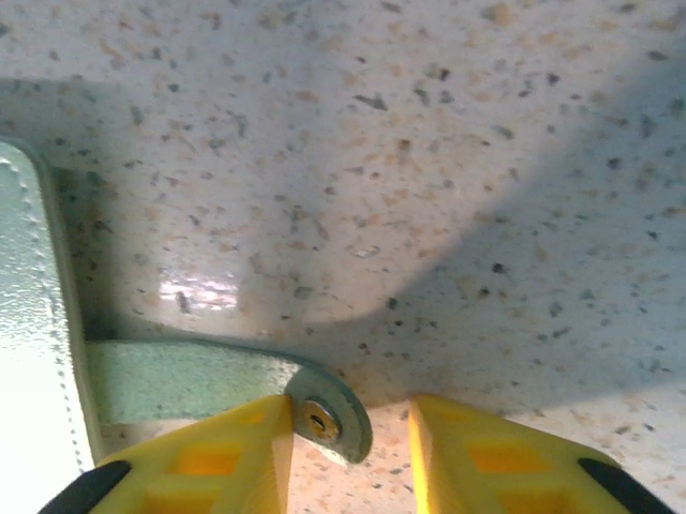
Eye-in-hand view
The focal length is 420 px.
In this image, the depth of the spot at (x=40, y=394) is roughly 3.7 in.
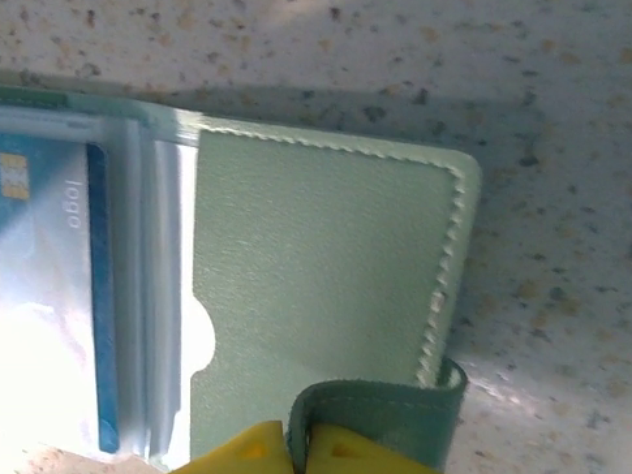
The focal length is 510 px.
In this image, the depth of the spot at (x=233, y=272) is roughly 4.5 in.
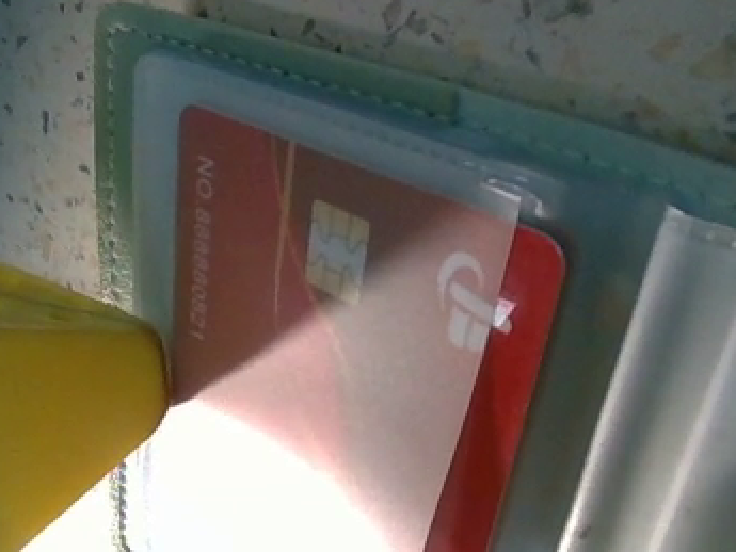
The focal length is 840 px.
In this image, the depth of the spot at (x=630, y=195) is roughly 3.1 in.
